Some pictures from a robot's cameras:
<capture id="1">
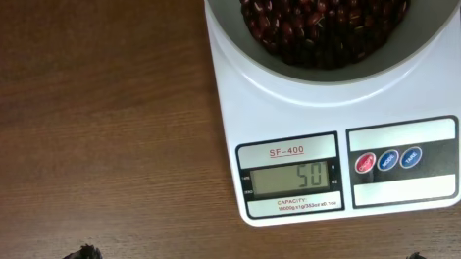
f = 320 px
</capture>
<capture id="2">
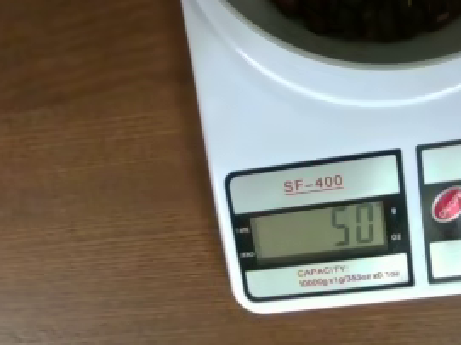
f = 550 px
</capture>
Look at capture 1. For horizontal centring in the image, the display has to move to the left.
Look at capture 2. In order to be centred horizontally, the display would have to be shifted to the left.
